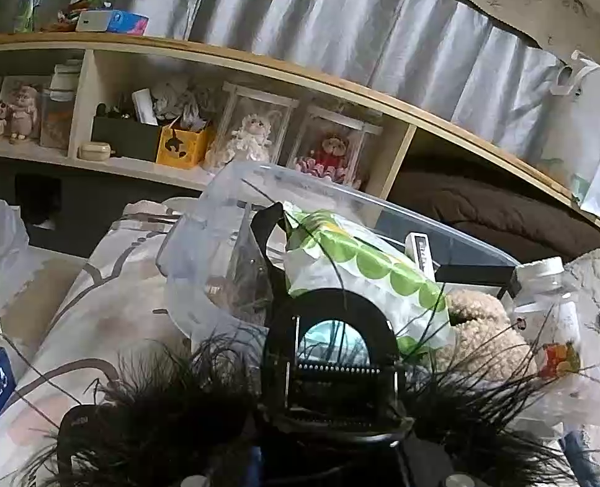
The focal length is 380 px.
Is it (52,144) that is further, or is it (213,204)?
(52,144)

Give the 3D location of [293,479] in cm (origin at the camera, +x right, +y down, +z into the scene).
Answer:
(-0.3, 6.7, 9.4)

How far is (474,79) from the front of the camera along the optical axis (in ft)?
3.189

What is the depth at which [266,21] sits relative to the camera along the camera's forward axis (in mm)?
891

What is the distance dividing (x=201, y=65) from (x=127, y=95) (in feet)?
0.632

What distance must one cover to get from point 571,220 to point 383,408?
0.940m

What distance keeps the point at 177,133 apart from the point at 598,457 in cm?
100.2

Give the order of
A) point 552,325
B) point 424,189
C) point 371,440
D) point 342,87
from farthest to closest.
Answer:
1. point 424,189
2. point 342,87
3. point 552,325
4. point 371,440

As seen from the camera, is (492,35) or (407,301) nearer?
(407,301)

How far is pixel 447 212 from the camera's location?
73.9 cm

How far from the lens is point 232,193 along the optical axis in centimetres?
30.5

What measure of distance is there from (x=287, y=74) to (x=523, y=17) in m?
0.774

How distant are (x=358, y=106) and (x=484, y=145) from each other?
0.283 meters

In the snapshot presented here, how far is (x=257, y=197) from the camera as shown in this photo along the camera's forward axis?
32.8 cm

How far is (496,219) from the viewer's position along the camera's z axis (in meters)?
0.739

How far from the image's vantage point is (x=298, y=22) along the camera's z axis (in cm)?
89.9

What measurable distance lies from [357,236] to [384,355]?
6.24 inches

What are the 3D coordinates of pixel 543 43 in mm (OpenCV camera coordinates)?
(707, -657, 870)

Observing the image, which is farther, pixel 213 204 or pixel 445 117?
pixel 445 117

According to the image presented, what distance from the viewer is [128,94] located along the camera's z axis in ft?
2.659

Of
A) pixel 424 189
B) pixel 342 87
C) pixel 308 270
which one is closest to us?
pixel 308 270

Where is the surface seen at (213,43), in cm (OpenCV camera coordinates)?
(-23.6, -55.5, 91.9)

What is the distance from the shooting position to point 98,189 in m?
0.785
